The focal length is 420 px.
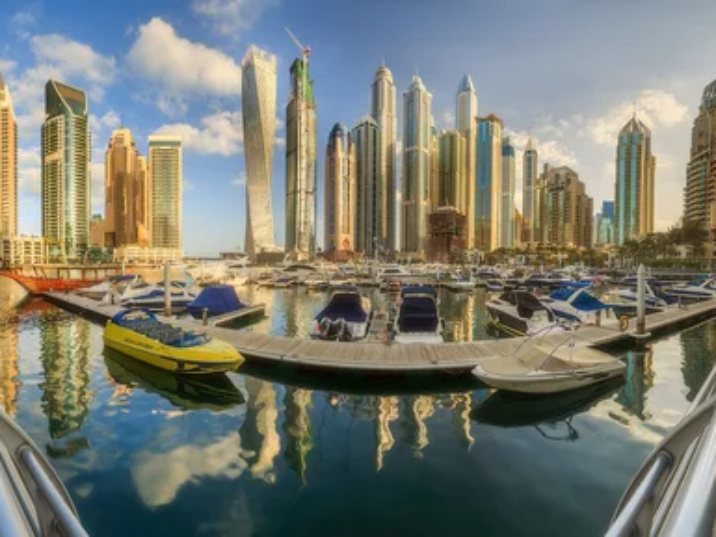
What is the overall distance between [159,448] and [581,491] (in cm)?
934

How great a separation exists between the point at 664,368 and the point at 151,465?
730 inches

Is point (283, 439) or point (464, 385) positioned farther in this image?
point (464, 385)

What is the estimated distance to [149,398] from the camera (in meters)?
13.5

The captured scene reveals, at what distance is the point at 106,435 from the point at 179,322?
42.1ft

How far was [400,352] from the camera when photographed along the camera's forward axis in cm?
1593

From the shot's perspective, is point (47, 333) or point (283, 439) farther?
point (47, 333)

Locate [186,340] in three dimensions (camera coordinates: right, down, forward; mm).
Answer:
(-6175, 2652, 15501)

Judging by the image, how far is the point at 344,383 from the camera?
14.5 meters

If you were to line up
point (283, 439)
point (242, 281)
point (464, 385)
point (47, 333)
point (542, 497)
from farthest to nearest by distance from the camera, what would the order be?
point (242, 281) → point (47, 333) → point (464, 385) → point (283, 439) → point (542, 497)

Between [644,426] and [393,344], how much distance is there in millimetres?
8602

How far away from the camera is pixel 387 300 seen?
4568 centimetres

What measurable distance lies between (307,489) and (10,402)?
10.9m

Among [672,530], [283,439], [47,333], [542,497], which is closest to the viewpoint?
[672,530]

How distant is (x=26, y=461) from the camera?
242 cm

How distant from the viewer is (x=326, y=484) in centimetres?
860

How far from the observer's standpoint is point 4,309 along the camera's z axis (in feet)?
117

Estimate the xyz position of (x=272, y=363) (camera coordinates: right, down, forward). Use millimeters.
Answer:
(-3231, 3632, 16191)

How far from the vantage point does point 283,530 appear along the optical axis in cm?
724

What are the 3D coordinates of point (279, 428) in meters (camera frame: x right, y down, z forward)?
(-2.07, 4.28, 11.34)

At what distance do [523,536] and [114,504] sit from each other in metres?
7.37

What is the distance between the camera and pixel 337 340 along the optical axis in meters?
18.7

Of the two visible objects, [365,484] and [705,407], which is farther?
[365,484]
